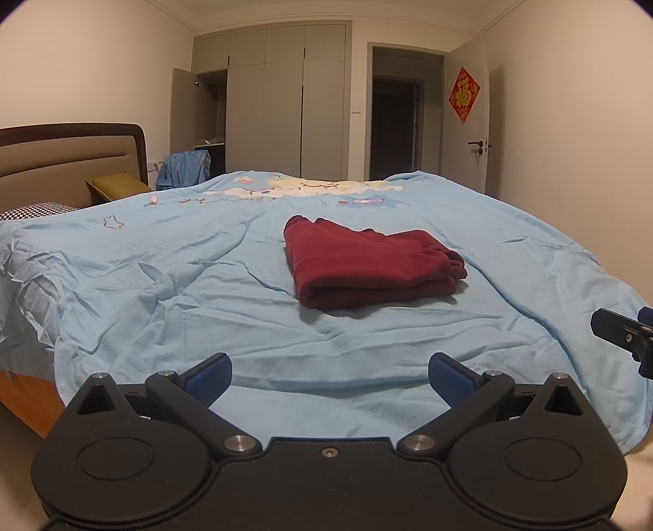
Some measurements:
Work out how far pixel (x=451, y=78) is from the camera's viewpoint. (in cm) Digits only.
238.8
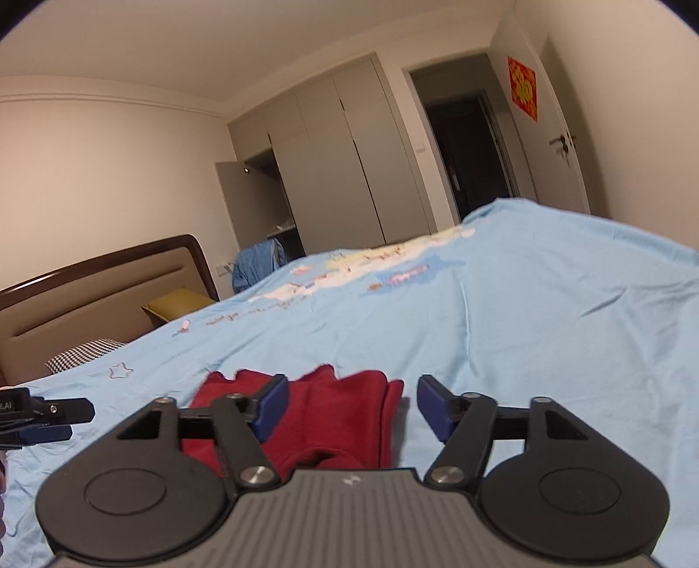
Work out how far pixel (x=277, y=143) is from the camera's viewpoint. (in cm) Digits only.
296.8
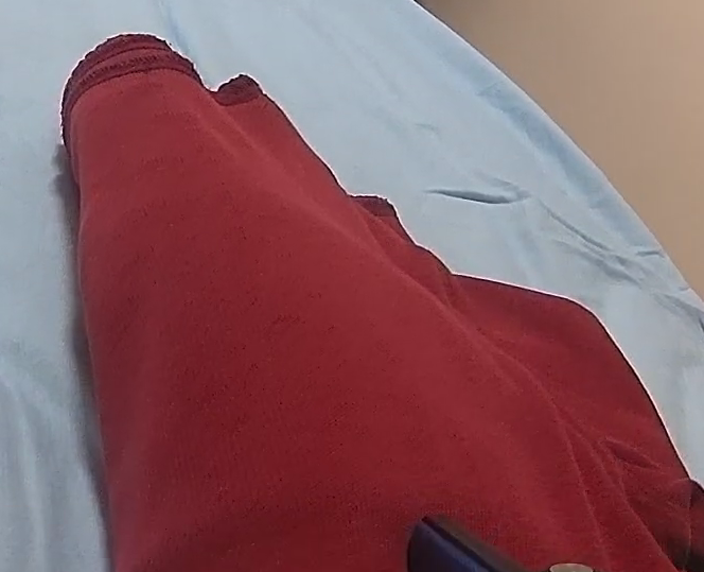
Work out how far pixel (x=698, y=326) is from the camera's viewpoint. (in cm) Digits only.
58.9
